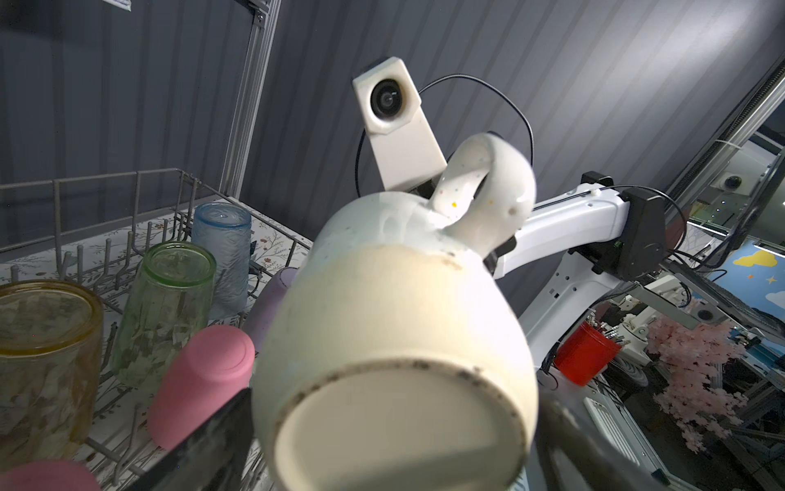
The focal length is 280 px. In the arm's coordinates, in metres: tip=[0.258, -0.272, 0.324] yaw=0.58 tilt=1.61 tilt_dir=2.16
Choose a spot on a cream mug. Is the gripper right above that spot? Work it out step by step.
Cream mug: pixel (407, 374)
Going straight down, the gripper lands at: (390, 404)
Error right in the image ≈ -0.011 m (as if seen from straight overhead; perspective puts the point's pixel right of the landing spot)
Error up in the image ≈ -0.021 m (as if seen from straight overhead; perspective puts the point's pixel above the landing spot)
Image right, in the arm's axes = (cos(yaw), sin(yaw)) = (cos(0.58), sin(0.58)) = (0.836, 0.548)
Image up, in the arm's axes = (-sin(yaw), cos(yaw)) = (-0.548, 0.836)
Move = error right × image right + error up × image up = -0.011 × (0.836, 0.548) + (-0.021) × (-0.548, 0.836) = (0.002, -0.024) m
Goal = tip + move = (0.258, -0.272) + (0.002, -0.024) = (0.260, -0.296) m
Distance to move = √(0.002² + (-0.024)²) = 0.024 m
Lined up (within 0.02 m)? 0.024 ≥ 0.02, so no
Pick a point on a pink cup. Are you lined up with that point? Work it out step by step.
Pink cup: pixel (208, 374)
Going straight down, the gripper lands at: (390, 404)
Error right in the image ≈ -0.105 m
Error up in the image ≈ 0.115 m
Image right, in the arm's axes = (cos(yaw), sin(yaw)) = (cos(0.58), sin(0.58)) = (0.836, 0.548)
Image up, in the arm's axes = (-sin(yaw), cos(yaw)) = (-0.548, 0.836)
Move = error right × image right + error up × image up = -0.105 × (0.836, 0.548) + 0.115 × (-0.548, 0.836) = (-0.151, 0.039) m
Goal = tip + move = (0.258, -0.272) + (-0.151, 0.039) = (0.107, -0.233) m
Distance to move = √((-0.151)² + 0.039²) = 0.156 m
Lined up (within 0.02 m)? 0.156 ≥ 0.02, so no
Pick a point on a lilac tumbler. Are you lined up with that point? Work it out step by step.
Lilac tumbler: pixel (263, 312)
Going straight down, the gripper lands at: (390, 404)
Error right in the image ≈ -0.102 m
Error up in the image ≈ 0.242 m
Image right, in the arm's axes = (cos(yaw), sin(yaw)) = (cos(0.58), sin(0.58)) = (0.836, 0.548)
Image up, in the arm's axes = (-sin(yaw), cos(yaw)) = (-0.548, 0.836)
Move = error right × image right + error up × image up = -0.102 × (0.836, 0.548) + 0.242 × (-0.548, 0.836) = (-0.218, 0.146) m
Goal = tip + move = (0.258, -0.272) + (-0.218, 0.146) = (0.040, -0.126) m
Distance to move = √((-0.218)² + 0.146²) = 0.262 m
Lined up (within 0.02 m)? 0.262 ≥ 0.02, so no
